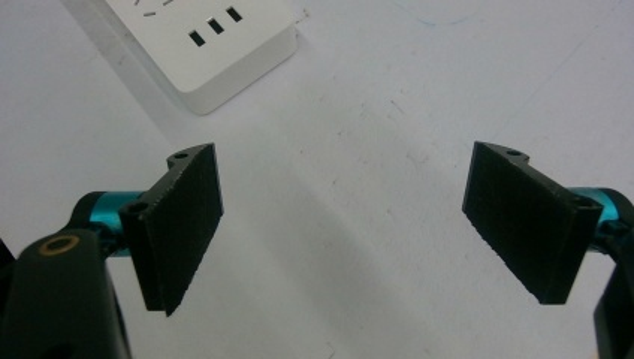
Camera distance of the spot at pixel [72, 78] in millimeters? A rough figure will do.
About 222 mm.
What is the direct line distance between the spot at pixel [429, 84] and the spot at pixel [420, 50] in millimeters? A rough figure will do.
About 28 mm.
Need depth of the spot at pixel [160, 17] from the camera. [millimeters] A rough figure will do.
About 199 mm.
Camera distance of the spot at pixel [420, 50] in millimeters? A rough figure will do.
About 229 mm.
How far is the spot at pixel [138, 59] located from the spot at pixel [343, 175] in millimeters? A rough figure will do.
About 165 mm.
